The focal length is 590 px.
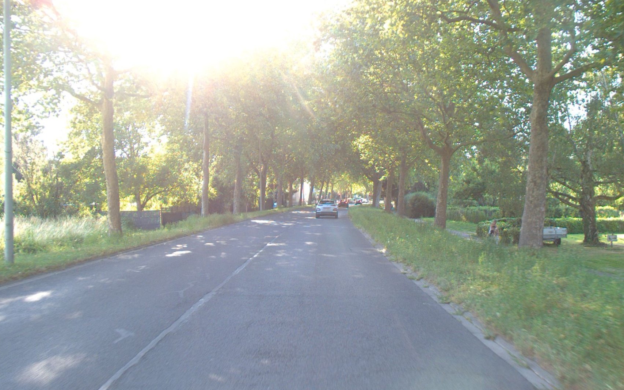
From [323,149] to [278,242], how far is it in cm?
5695

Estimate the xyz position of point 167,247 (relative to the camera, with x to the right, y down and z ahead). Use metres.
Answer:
(-4.60, 1.60, 18.85)

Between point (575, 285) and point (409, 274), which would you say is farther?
point (409, 274)

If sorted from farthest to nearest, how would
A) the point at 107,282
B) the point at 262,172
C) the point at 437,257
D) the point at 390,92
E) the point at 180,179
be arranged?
the point at 262,172
the point at 180,179
the point at 390,92
the point at 437,257
the point at 107,282

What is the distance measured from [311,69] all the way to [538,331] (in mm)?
27633

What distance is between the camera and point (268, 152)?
6784cm

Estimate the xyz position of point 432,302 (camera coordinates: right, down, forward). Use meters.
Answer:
(1.85, 1.57, 9.00)

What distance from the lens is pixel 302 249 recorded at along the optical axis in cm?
1863

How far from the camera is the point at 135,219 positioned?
52937 mm

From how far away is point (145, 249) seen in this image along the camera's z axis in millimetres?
18023

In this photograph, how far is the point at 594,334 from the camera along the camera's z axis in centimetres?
580

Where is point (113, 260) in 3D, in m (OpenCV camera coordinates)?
(-4.97, 1.56, 14.87)

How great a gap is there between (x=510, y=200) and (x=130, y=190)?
31.7 meters

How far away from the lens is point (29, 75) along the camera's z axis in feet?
58.3

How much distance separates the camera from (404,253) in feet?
47.9

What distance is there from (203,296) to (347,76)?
20441mm

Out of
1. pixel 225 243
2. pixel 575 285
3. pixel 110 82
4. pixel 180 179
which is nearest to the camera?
pixel 575 285

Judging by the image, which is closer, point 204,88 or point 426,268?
point 426,268

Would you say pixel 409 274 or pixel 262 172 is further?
pixel 262 172

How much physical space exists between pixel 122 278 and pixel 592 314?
8.51 m

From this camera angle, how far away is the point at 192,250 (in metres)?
18.0

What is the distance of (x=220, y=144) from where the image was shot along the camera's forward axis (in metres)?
46.7

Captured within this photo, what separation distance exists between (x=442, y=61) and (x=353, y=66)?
16.4 ft
